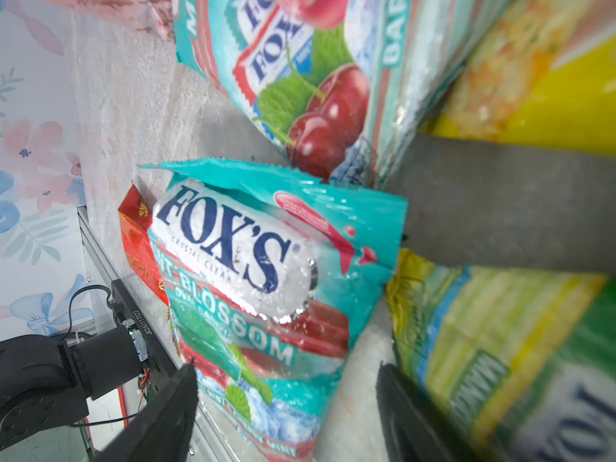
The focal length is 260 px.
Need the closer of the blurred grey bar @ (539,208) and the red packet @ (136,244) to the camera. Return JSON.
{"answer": "blurred grey bar"}
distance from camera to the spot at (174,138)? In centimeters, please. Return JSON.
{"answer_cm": 17.9}
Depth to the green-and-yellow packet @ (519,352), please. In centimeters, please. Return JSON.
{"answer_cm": 5.5}
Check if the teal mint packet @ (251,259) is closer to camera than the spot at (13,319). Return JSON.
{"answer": true}
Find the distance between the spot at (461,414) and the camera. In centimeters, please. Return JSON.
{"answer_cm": 6.3}
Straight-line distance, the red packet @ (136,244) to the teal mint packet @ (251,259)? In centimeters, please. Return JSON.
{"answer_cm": 17.9}
